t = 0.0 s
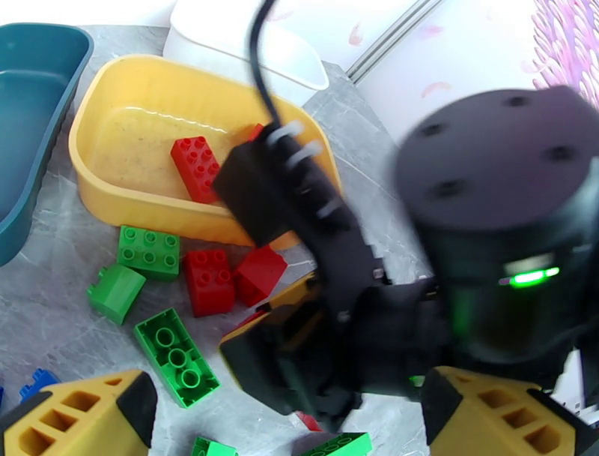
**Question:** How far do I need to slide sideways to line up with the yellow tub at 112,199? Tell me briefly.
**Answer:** 11.5 cm left.

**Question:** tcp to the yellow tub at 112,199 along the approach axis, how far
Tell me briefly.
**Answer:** Still 10.9 cm.

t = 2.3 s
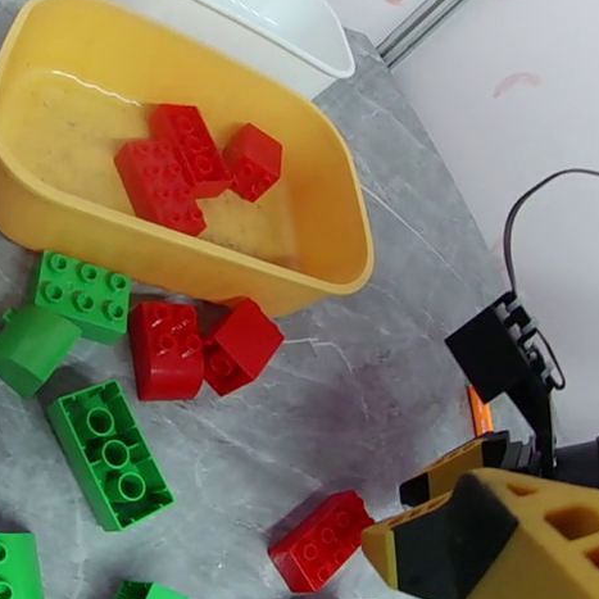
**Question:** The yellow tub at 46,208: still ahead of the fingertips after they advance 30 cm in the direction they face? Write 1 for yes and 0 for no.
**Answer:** 0

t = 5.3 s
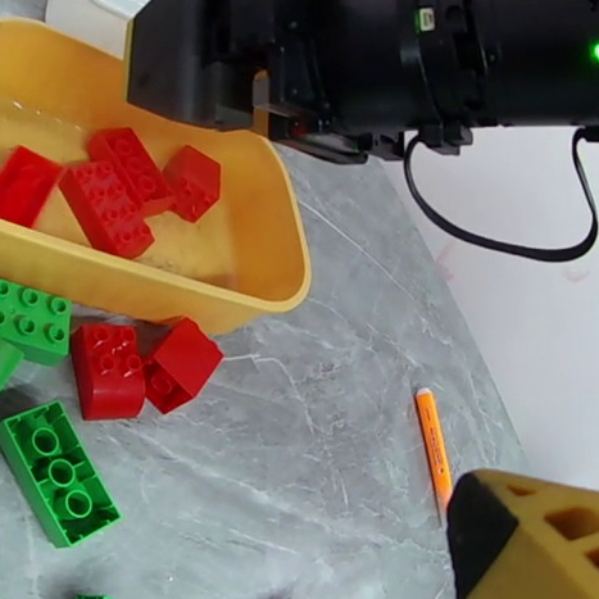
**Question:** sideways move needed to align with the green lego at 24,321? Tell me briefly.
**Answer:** Should be 9.9 cm left.

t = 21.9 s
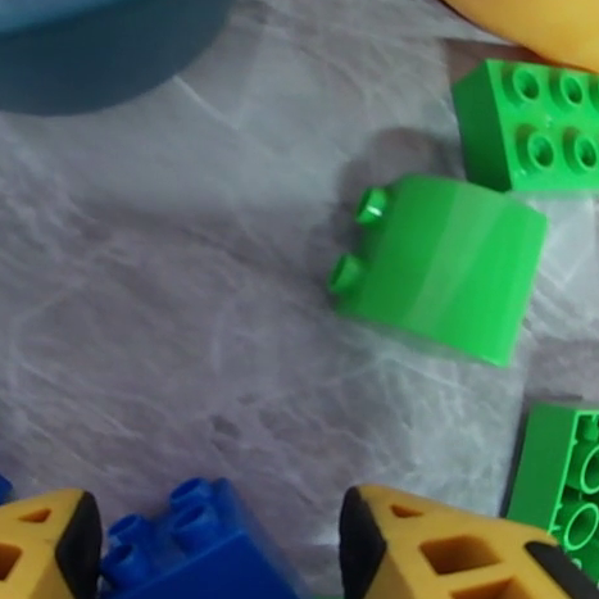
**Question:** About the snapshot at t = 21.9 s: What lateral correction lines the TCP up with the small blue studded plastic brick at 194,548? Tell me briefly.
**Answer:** Just about 0.7 cm left.

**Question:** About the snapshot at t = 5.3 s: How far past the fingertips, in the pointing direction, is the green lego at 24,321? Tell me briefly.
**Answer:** Roughly 14.6 cm ahead of the tips.

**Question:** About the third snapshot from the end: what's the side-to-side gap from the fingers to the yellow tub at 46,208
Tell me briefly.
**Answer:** Should be 7.8 cm left.

